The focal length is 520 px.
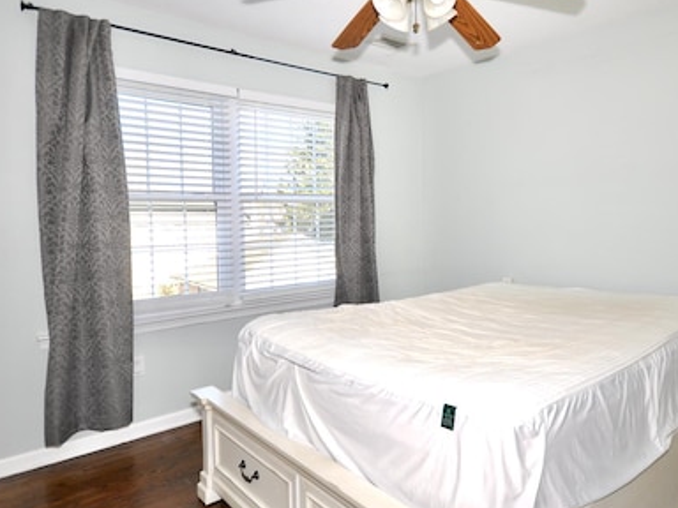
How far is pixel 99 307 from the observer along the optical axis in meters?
2.99

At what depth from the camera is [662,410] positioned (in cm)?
167

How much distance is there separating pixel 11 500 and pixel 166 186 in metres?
1.68

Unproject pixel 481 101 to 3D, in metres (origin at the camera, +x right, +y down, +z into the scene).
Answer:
(1.11, -1.19, 3.85)

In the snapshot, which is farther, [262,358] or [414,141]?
[414,141]

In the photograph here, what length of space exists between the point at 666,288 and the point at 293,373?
2245mm

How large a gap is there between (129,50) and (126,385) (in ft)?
6.13

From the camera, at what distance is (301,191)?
3.85m

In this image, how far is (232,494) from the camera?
2296 millimetres

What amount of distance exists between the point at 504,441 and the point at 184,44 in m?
3.00

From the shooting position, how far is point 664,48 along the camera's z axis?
269 cm

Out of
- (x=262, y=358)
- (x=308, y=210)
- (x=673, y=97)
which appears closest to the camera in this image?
(x=262, y=358)

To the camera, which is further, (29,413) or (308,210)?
(308,210)

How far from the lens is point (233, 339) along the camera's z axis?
143 inches

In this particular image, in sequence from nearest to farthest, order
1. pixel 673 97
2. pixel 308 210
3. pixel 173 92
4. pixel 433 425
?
pixel 433 425, pixel 673 97, pixel 173 92, pixel 308 210

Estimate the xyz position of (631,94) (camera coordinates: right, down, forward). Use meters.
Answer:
(1.80, -0.98, 2.88)

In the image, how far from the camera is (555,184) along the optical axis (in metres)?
3.36

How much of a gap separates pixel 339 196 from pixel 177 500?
6.96ft

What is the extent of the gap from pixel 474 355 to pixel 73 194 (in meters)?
2.21

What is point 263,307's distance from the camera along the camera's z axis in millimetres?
3692

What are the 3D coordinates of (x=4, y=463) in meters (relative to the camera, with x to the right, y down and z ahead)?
(-1.59, 1.01, 2.93)

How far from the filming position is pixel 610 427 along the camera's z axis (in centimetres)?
145

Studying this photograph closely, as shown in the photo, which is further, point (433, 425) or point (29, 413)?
point (29, 413)
